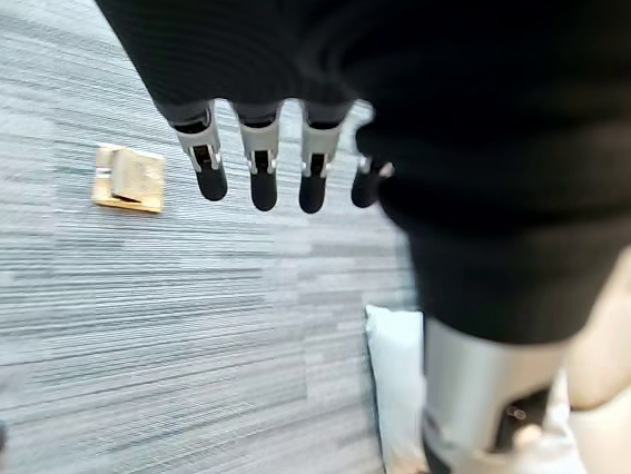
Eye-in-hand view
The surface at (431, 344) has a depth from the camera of 0.064m.
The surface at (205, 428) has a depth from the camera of 0.595m.
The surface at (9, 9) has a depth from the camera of 0.604m.
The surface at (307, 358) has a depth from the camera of 0.744m.
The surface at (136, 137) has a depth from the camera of 0.666m.
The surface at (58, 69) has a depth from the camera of 0.622m.
